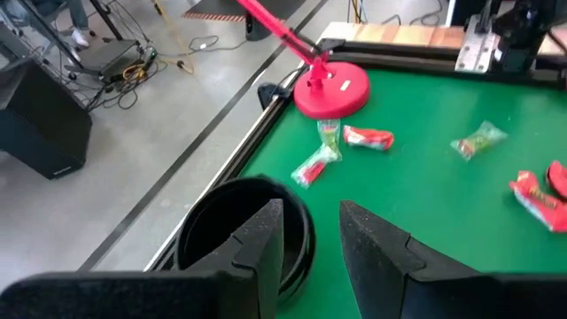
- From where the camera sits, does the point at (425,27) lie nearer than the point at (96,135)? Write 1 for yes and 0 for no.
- 1
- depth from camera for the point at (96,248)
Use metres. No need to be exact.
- 1.5 m
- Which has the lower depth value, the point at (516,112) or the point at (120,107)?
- the point at (516,112)
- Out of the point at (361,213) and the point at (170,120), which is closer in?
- the point at (361,213)
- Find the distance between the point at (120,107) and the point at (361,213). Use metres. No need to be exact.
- 2.7 m
